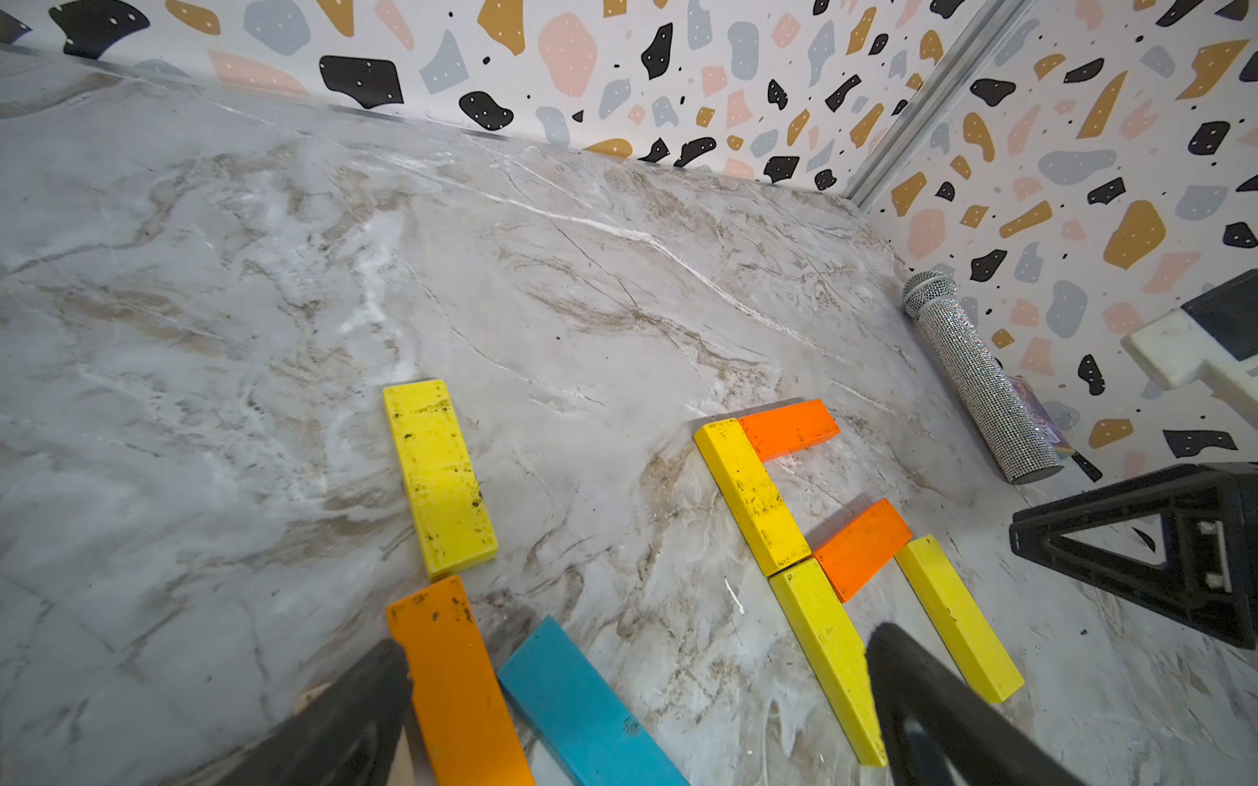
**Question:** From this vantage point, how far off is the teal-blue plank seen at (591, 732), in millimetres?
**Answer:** 170 millimetres

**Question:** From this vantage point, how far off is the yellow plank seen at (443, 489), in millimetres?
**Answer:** 199 millimetres

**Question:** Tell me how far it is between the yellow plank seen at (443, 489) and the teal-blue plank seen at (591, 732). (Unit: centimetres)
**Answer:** 11.1 centimetres

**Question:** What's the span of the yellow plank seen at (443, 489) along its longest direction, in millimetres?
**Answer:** 90 millimetres

